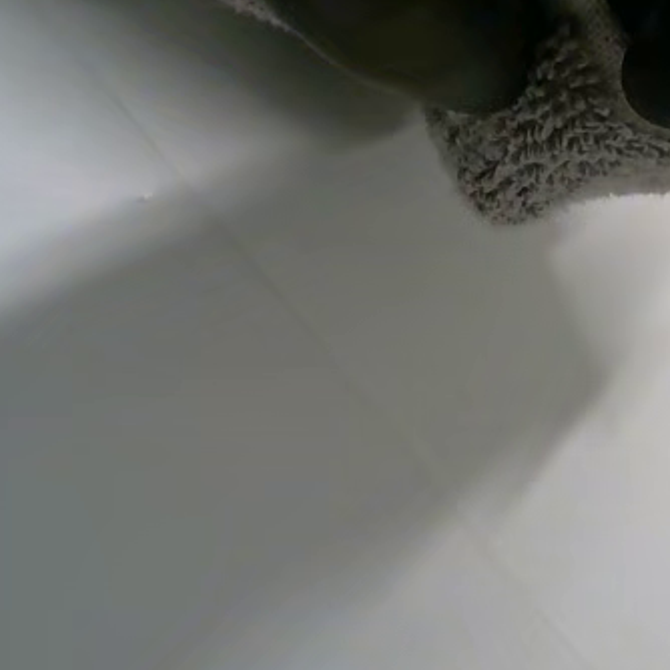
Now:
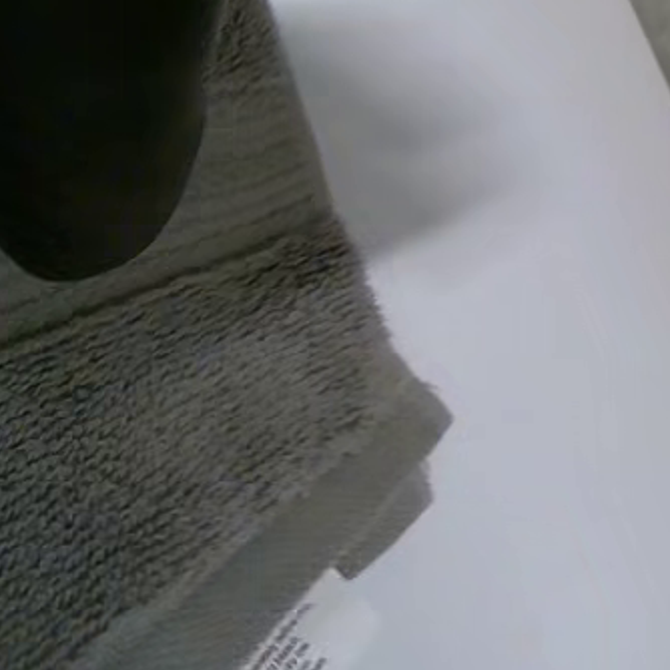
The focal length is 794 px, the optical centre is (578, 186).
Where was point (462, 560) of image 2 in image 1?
out of view
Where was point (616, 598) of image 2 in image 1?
out of view
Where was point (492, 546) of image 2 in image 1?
out of view
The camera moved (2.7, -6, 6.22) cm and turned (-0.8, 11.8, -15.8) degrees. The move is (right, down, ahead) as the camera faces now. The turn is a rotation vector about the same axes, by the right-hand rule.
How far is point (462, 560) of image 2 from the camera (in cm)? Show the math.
In image 1: out of view, so can't triangulate
Estimated depth: about 22.4 cm
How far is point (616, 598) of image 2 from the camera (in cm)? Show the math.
In image 1: out of view, so can't triangulate
Estimated depth: about 28.2 cm
